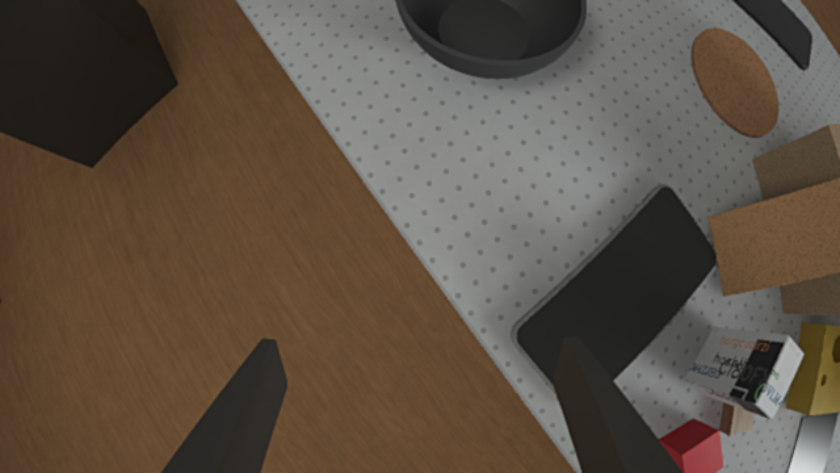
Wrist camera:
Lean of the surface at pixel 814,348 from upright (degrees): 0
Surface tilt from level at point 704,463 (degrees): 0
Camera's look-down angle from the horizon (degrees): 83
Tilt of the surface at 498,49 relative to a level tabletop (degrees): 0
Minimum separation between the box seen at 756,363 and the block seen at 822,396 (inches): 3.5
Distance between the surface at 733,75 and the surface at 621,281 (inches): 8.1
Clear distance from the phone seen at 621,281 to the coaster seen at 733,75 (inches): 3.4
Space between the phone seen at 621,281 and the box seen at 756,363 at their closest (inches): 1.3
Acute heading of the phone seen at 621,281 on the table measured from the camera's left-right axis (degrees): 40
